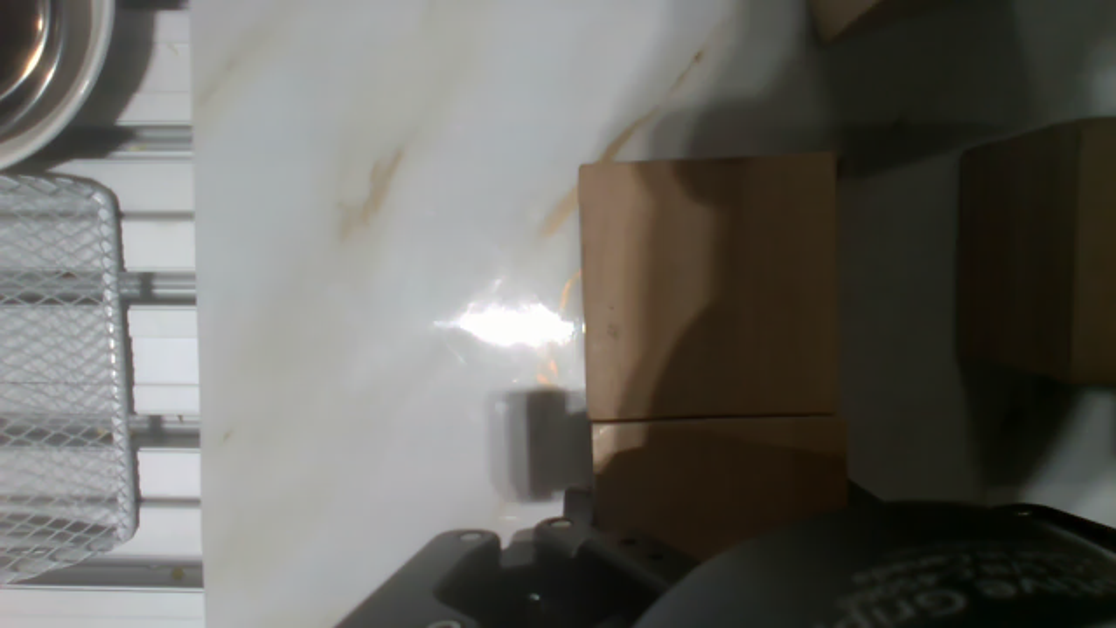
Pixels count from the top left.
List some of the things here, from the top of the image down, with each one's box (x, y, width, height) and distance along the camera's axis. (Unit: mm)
round metal bowl: [0, 0, 115, 169]; 225 mm
brown wooden block: [957, 119, 159, 265]; 196 mm
brown wooden block: [579, 154, 258, 266]; 182 mm
silver wire mesh basket: [0, 174, 136, 410]; 250 mm
brown wooden block: [593, 417, 254, 143]; 184 mm

